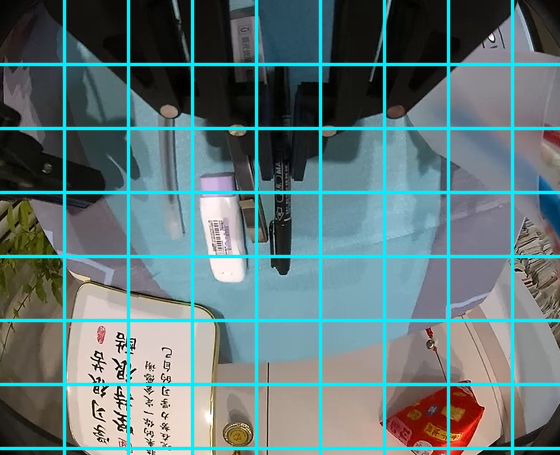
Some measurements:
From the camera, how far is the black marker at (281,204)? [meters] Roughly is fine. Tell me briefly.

Roughly 0.13 m.

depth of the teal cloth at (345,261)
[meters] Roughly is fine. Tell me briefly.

0.17 m.

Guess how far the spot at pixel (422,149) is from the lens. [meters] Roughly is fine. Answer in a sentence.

It's roughly 0.12 m from the lens.

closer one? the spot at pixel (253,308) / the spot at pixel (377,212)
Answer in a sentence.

It looks like the spot at pixel (377,212) is nearer.

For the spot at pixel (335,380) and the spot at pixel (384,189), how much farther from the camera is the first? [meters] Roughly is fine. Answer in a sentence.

It's 0.25 m farther away.

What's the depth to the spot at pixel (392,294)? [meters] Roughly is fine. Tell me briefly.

Somewhere near 0.19 m.

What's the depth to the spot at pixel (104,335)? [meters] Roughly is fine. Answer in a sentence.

Its depth is about 0.16 m.

